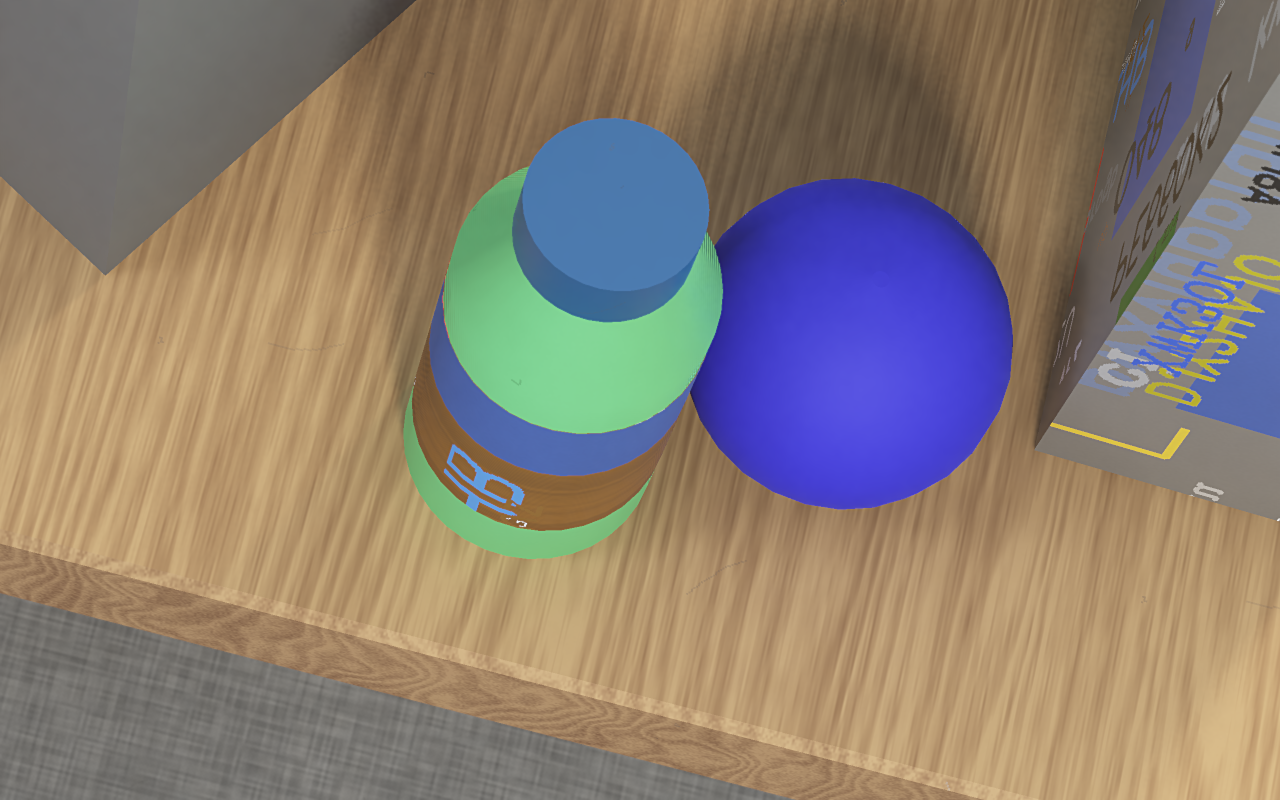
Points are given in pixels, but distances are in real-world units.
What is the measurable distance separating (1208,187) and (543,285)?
0.107 metres

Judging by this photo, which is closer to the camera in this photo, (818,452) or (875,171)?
(818,452)

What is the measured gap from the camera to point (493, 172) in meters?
0.849

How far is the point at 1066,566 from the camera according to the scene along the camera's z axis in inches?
33.00

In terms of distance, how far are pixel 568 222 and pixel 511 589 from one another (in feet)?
0.354

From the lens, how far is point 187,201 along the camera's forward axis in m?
0.837

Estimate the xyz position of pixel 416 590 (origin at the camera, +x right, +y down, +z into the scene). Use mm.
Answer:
(-39, 34, 817)

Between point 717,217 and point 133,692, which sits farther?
point 133,692

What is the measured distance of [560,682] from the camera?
816 mm

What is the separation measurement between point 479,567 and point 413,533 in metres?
0.013

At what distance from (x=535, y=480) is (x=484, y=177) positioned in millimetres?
83

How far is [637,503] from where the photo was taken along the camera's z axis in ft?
2.715

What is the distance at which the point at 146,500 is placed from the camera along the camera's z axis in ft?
2.677

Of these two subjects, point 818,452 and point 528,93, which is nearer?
point 818,452

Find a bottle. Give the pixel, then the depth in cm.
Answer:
(565, 342), 74.6 cm

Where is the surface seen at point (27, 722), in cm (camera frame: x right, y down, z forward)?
(-19.4, 10.2, 146.9)

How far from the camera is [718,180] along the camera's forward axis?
85.6 cm

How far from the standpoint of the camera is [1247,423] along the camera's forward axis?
0.812m
